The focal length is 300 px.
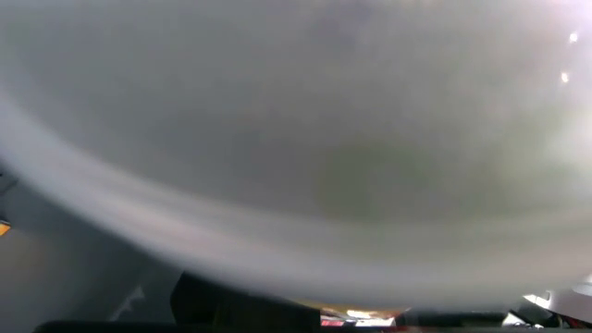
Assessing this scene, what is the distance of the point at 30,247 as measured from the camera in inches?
9.57
